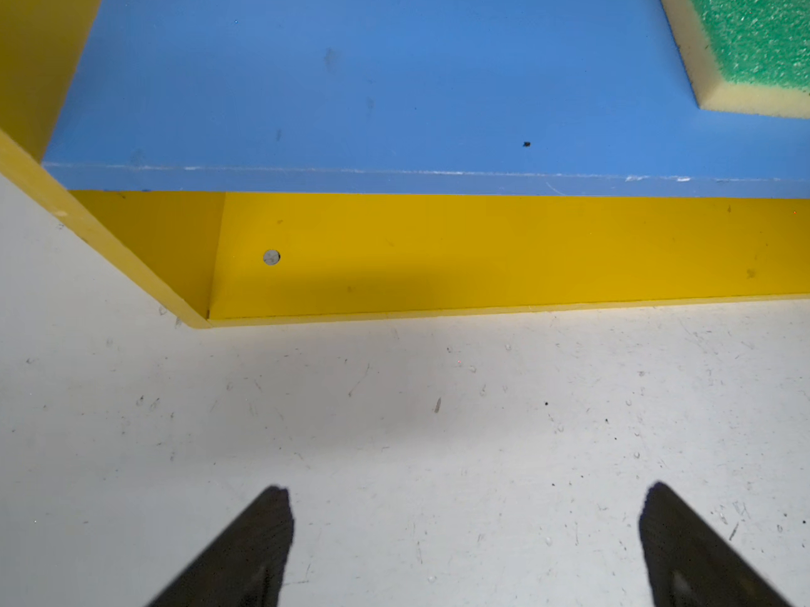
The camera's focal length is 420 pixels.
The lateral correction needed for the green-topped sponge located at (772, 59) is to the right.
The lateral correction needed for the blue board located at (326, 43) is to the left.
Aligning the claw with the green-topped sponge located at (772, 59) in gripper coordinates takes 128 millimeters to the right and 80 millimeters up.
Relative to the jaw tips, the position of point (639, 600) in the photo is lower.
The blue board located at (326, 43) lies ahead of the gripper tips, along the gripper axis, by 116 millimeters.
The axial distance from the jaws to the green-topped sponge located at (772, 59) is 125 millimeters.
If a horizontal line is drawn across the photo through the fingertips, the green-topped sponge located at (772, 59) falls above it.
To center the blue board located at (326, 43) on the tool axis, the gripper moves 49 millimeters to the left and 85 millimeters up.
